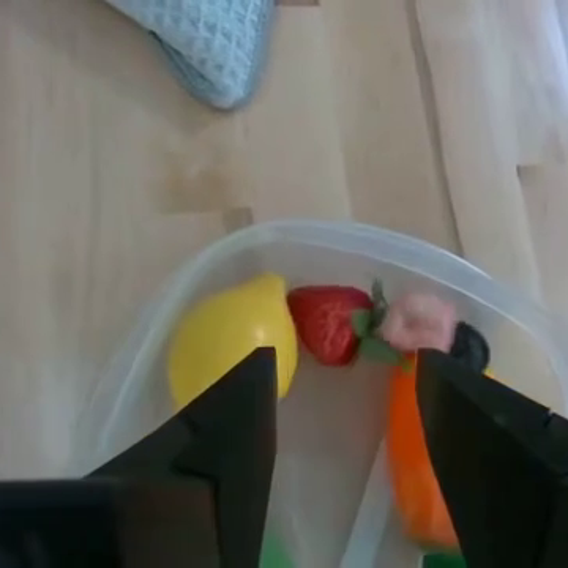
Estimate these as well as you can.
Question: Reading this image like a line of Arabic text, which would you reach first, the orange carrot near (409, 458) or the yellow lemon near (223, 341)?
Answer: the orange carrot

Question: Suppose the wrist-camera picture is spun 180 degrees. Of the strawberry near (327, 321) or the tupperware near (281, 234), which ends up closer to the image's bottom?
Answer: the tupperware

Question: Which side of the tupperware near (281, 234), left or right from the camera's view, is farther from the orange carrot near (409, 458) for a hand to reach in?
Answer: left

